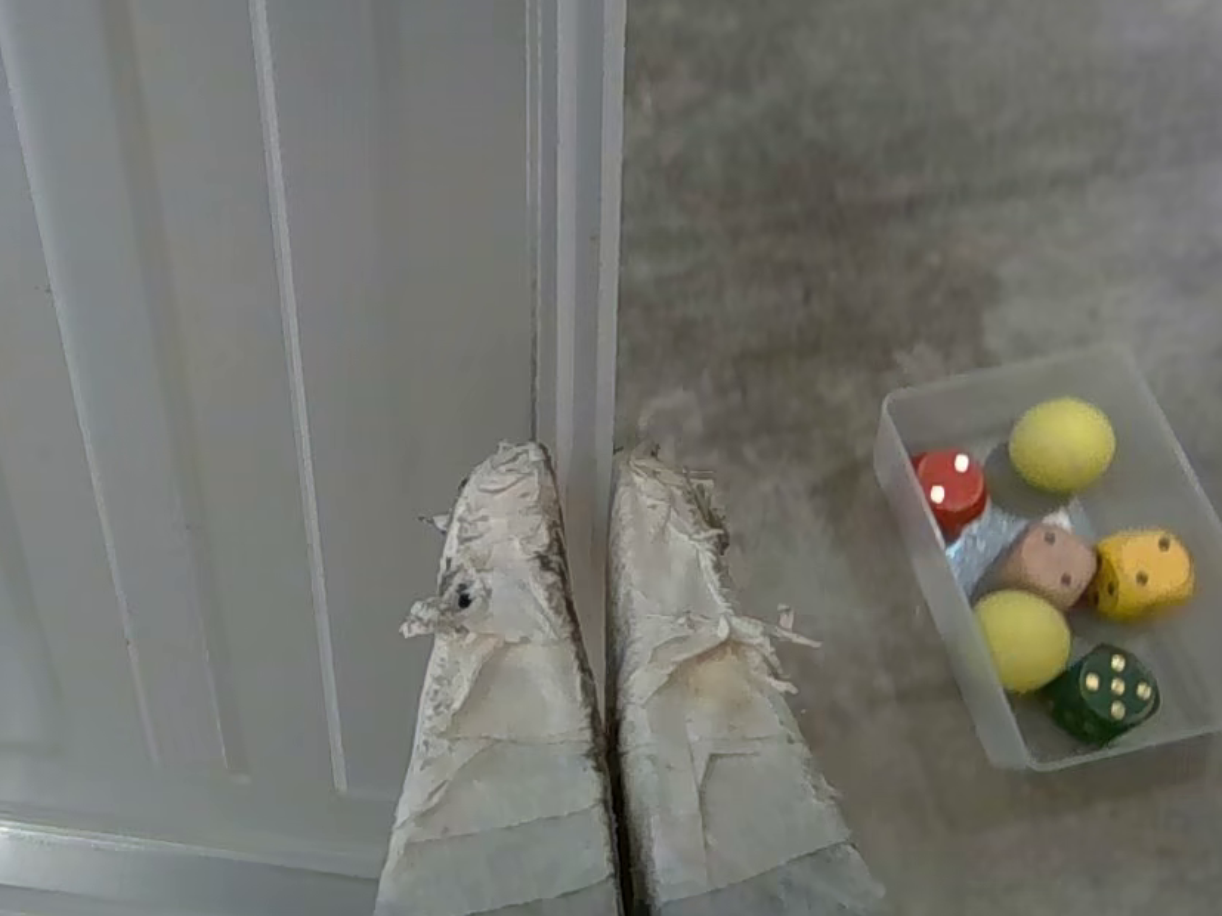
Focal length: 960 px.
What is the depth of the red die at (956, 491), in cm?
66.1
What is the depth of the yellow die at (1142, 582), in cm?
64.0
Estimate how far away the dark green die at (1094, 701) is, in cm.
58.7
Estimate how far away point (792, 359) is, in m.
0.76
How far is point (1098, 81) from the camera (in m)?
0.83
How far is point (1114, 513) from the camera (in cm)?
66.6
